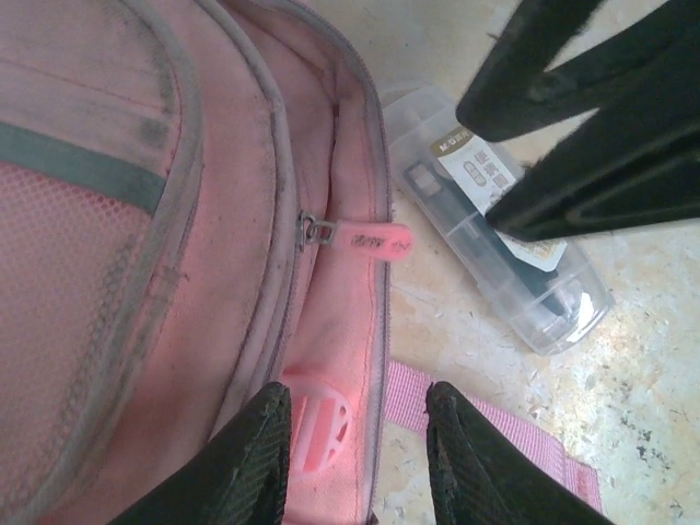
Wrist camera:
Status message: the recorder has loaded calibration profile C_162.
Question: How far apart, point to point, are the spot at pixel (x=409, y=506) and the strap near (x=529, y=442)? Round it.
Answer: My estimate is 6 centimeters.

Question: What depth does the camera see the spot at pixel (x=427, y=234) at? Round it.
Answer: 20 centimeters from the camera.

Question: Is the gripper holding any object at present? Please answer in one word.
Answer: No

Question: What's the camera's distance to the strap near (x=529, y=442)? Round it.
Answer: 17 centimeters from the camera.

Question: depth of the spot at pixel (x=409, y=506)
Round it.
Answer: The spot at pixel (x=409, y=506) sits about 18 centimeters away.

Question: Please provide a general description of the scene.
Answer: A pink bag with grey trim and a mesh panel occupies the left side of the view, resting on a pale, speckled stone-like surface. A translucent plastic case with a printed label lies at the upper right, and a pink woven strap extends across the surface below it. Dark gripper parts intrude from the upper right and the bottom of the image.

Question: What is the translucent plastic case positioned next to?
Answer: The pink bag

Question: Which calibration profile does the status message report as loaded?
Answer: The loaded calibration profile is C_162.

